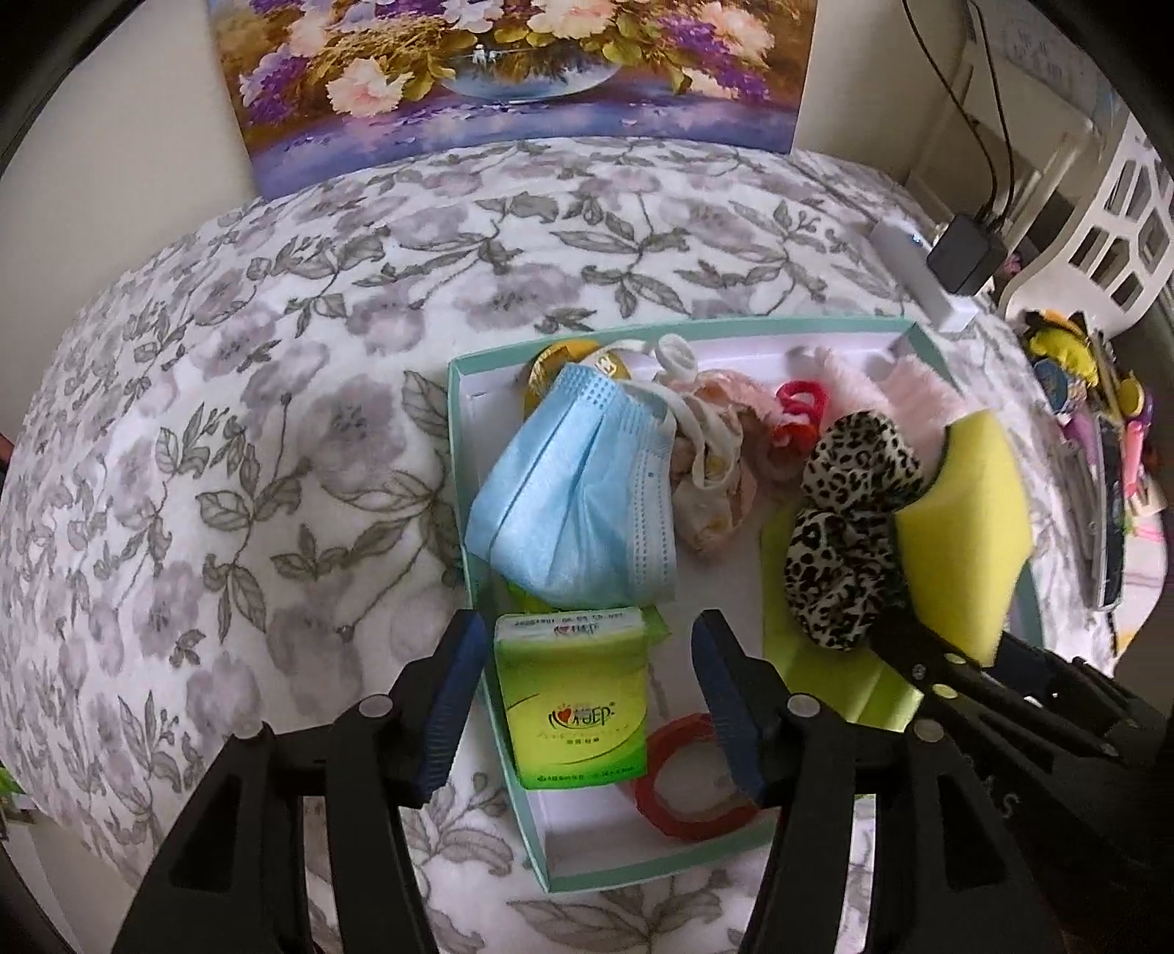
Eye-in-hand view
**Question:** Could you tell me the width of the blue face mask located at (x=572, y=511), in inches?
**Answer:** 2.6 in

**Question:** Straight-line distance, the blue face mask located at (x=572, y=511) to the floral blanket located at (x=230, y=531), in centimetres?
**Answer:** 20.0 cm

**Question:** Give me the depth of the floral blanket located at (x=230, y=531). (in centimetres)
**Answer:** 19.5 cm

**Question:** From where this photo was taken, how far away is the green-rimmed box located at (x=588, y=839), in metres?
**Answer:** 0.149 m

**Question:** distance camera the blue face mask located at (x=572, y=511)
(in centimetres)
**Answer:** 14.9 cm

